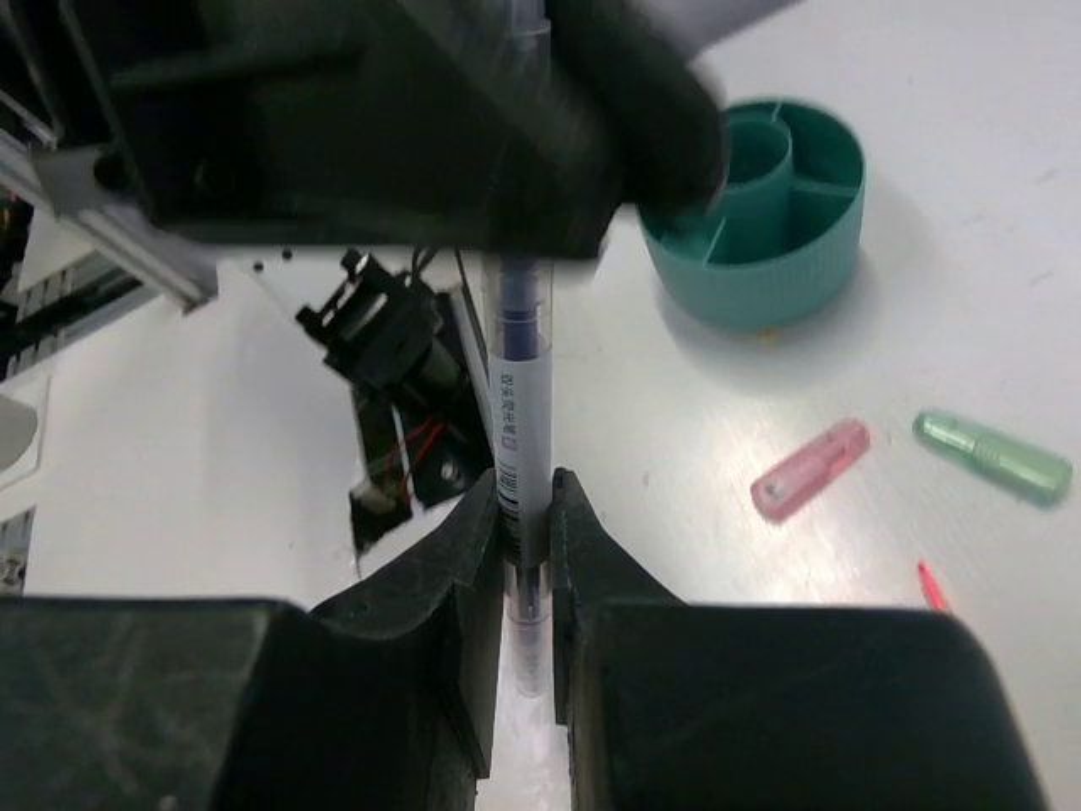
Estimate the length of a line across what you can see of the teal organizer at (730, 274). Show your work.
Actual span ≈ 15.6 cm
Edge pixels: (689, 311), (846, 128)
Span in pixels = √((846 - 689)² + (311 - 128)²) = 241 px
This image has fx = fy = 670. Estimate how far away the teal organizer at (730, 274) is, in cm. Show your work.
Distance from the camera = focal length × actual span / span in pixels = 670 × 15.6 / 241 = 43.4 cm
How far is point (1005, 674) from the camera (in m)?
0.349
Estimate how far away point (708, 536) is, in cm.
43.6
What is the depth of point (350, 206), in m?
0.092
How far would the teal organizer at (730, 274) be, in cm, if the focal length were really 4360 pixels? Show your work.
Distance from the camera = focal length × actual span / span in pixels = 4360 × 15.6 / 241 = 282.2 cm
